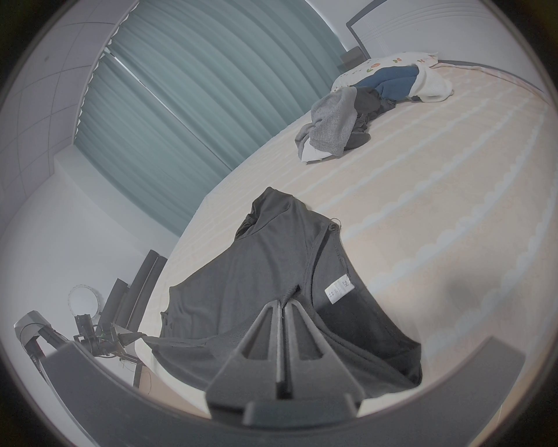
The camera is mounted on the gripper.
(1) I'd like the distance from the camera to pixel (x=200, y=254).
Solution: Approx. 51cm.
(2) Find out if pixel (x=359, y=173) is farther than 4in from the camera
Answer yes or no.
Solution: Yes.
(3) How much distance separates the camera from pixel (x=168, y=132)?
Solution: Approx. 125cm.
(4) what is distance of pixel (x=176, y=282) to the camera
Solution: Approx. 51cm.
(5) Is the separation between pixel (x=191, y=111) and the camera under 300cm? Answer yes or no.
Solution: Yes.
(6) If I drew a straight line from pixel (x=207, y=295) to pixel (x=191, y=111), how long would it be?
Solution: Approx. 169cm.
